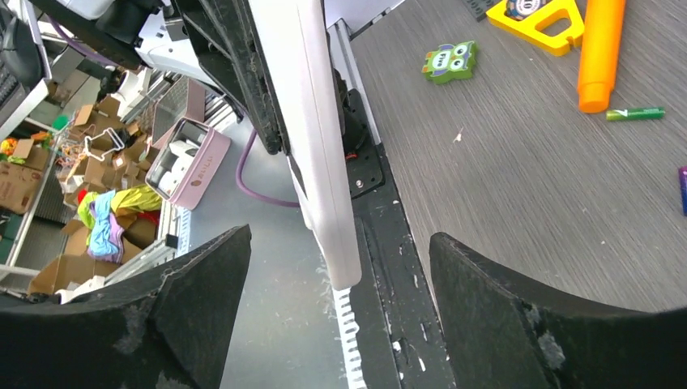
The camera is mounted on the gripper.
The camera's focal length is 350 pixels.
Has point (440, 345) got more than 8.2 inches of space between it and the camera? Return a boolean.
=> True
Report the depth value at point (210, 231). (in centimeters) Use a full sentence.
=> The depth of point (210, 231) is 69.6 centimeters.
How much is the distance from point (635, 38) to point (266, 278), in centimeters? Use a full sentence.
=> As the crow flies, point (635, 38) to point (266, 278) is 55.4 centimeters.
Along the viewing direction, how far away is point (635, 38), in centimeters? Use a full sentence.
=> The estimated depth of point (635, 38) from the camera is 36.7 centimeters.
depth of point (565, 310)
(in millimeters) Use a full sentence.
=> Along the camera's viewing axis, point (565, 310) is 63 millimeters out.
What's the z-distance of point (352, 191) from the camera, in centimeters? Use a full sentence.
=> The estimated depth of point (352, 191) from the camera is 50.7 centimeters.
